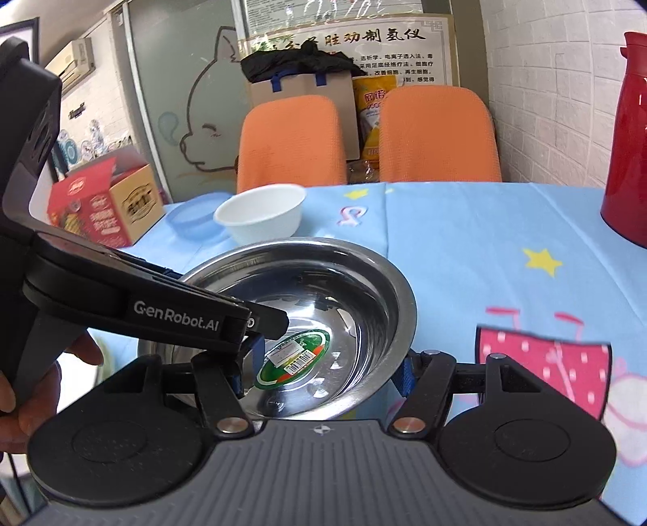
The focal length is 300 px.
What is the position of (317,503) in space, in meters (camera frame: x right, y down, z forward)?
(-0.001, 0.037, 0.036)

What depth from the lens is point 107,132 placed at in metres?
1.484

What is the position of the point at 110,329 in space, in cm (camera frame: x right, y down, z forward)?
(-6.0, 1.9, 6.8)

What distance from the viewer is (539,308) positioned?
209 mm

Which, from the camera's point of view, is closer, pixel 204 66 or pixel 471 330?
pixel 471 330

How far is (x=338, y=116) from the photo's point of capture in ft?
2.661

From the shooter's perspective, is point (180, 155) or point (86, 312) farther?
point (180, 155)

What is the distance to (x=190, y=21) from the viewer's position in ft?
3.459

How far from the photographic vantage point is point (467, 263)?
277 mm

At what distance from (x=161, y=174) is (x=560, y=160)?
6.267ft

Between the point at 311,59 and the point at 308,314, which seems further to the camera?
the point at 311,59

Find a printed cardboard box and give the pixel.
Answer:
(100, 206)

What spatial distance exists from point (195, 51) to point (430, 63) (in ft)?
3.744

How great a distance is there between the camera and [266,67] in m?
0.999

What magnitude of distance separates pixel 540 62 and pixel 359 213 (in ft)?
2.485

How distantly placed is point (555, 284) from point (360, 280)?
208mm

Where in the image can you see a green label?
[296,358]

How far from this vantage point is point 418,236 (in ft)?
1.077

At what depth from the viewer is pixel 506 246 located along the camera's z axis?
288 millimetres
